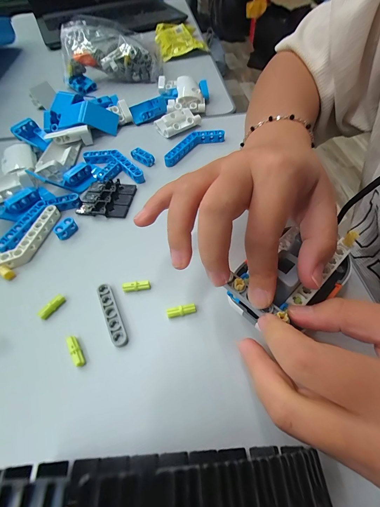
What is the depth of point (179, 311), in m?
0.17
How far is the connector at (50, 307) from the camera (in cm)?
18.3
